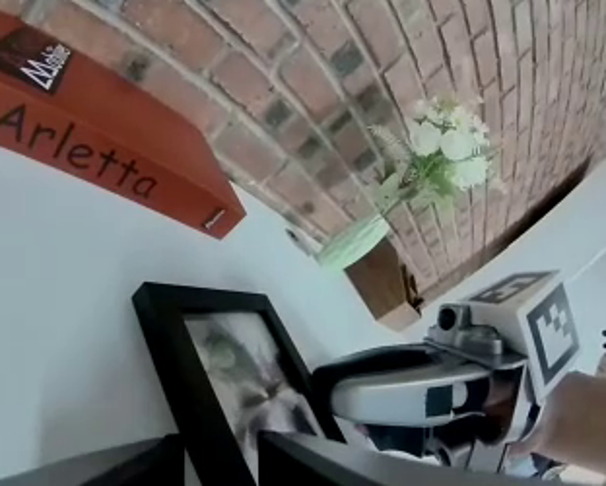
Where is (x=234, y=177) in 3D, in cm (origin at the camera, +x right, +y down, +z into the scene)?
(-9.7, -9.7, 42.2)

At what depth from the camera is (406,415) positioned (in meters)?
0.164

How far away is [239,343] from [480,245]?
130.8 centimetres

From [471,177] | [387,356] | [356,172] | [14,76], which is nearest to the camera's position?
[14,76]

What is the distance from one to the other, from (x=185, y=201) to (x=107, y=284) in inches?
3.96

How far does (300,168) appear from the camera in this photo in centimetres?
47.4

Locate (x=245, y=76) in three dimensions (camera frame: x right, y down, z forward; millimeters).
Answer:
(-58, -198, 326)

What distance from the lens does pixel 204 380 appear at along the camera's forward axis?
0.368 ft

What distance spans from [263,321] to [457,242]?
1.026m

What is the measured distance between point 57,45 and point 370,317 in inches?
24.09

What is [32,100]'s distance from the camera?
0.105 meters

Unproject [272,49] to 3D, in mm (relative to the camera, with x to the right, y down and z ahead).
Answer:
(-24, -226, 319)

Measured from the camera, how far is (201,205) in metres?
0.215

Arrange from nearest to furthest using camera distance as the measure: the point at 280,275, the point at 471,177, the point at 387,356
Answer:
1. the point at 387,356
2. the point at 280,275
3. the point at 471,177

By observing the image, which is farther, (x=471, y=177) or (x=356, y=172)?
(x=356, y=172)

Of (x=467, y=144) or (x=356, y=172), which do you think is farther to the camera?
(x=356, y=172)

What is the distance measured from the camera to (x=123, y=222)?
0.159 metres

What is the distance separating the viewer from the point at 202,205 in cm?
21.6

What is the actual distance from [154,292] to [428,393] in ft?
0.551

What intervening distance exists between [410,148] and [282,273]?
0.226 m

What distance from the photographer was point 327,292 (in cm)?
43.5

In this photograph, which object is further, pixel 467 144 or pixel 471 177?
pixel 471 177

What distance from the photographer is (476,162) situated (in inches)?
15.35
